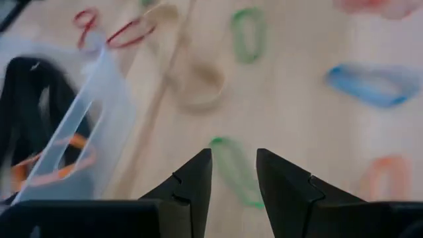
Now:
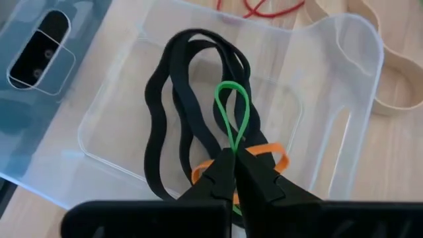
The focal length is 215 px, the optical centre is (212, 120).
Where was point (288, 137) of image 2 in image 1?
[122, 137]
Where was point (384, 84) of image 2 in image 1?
[204, 86]
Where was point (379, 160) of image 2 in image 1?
[193, 147]
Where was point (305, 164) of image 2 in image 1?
[132, 158]
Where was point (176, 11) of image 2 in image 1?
[49, 50]
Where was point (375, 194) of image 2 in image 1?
hidden
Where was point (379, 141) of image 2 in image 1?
[195, 131]
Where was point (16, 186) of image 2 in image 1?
out of view
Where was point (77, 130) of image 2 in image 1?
out of view
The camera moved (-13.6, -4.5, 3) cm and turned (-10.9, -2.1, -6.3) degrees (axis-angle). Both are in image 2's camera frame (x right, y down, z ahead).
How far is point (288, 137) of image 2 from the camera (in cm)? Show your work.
Same point in image 1: (122, 137)
Lens distortion: small
Without the rotation = (122, 137) rotated by (10.9, 2.1, 6.3) degrees = (131, 87)
Shift in x = 131 - 288 = -157 px
Pixels from centre = 131 - 212 = -81 px
Depth = (focal length * move right - pixels from centre * move ahead) / shift = (215 * (-13.6) - (-81) * 3) / (-157) = (-2924 - (-243)) / (-157) = -2681 / (-157) = 17.1 cm
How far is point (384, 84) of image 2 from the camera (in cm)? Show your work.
Same point in image 1: (204, 86)
Lens distortion: small
Without the rotation = (204, 86) rotated by (10.9, 2.1, 6.3) degrees = (218, 42)
Shift in x = 218 - 384 = -166 px
Pixels from centre = 218 - 212 = 6 px
Depth = (focal length * move right - pixels from centre * move ahead) / shift = (215 * (-13.6) - 6 * 3) / (-166) = (-2924 - 18) / (-166) = -2942 / (-166) = 17.7 cm
